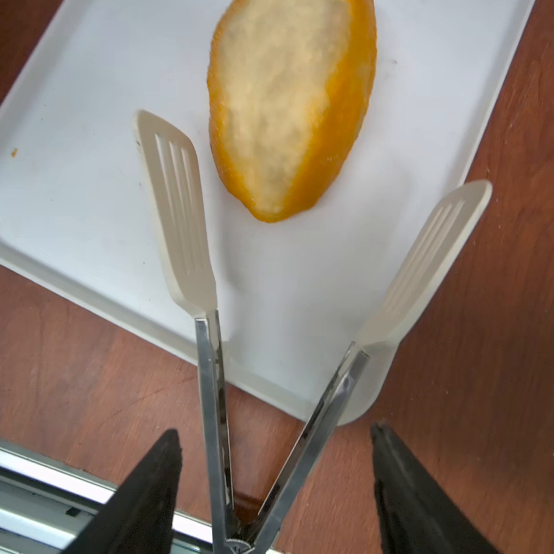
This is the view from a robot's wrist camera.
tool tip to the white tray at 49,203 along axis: 12 centimetres
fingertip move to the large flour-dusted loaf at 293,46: right: 1 centimetre, up: 11 centimetres, forward: 12 centimetres
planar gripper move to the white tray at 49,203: left: 14 centimetres, up: 3 centimetres
